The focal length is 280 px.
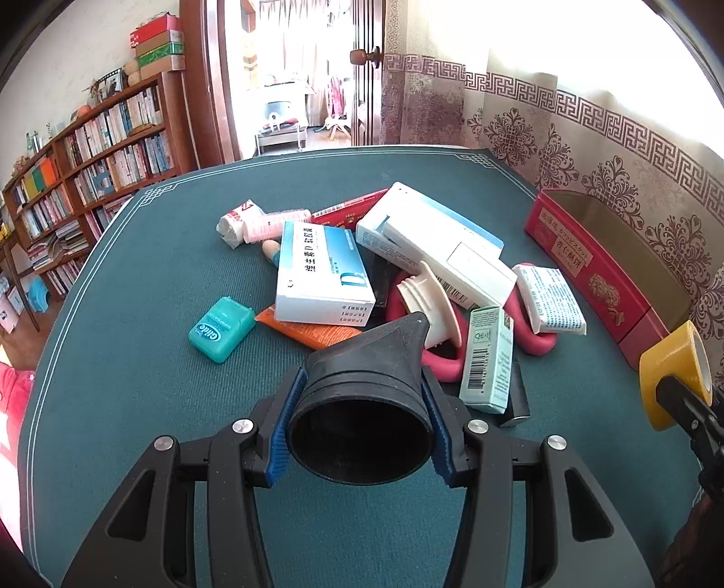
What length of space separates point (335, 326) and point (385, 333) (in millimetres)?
87

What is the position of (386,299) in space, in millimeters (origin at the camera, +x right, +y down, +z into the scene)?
(22, -2, 209)

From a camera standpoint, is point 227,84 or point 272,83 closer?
point 227,84

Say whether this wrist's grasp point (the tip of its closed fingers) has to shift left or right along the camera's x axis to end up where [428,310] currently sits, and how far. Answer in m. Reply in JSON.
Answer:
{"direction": "right", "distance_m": 0.044}

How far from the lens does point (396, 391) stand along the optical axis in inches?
3.12

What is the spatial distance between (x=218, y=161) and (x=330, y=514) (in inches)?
62.72

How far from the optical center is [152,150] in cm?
92.5

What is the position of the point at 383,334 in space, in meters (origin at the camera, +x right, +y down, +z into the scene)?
(0.010, 0.013, 0.108)

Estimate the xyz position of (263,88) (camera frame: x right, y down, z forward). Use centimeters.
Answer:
(-144.9, -328.5, 315.4)

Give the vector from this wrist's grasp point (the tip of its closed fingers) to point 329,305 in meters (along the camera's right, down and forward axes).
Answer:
(-0.018, -0.033, 0.048)

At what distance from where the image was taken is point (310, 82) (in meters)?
3.476

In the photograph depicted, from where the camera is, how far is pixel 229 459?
0.200 ft

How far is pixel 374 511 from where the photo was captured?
0.408 ft

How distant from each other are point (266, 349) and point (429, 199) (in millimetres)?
184

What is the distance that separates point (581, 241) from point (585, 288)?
0.052m

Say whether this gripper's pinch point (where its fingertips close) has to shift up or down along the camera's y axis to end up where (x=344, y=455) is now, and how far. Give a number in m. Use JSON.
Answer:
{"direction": "down", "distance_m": 0.030}

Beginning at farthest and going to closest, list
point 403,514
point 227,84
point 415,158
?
point 227,84 > point 415,158 > point 403,514

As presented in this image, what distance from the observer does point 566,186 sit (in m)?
0.357

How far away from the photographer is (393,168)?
42.3 cm

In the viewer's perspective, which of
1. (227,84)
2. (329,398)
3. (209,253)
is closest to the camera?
(329,398)

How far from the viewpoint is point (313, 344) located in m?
0.189

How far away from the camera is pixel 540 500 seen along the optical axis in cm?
4.8

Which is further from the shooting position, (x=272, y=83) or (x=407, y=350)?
(x=272, y=83)

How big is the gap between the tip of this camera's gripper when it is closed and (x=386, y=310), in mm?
87

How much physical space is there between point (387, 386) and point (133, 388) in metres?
0.217

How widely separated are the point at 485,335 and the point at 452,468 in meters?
0.118

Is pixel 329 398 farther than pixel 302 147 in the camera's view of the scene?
No
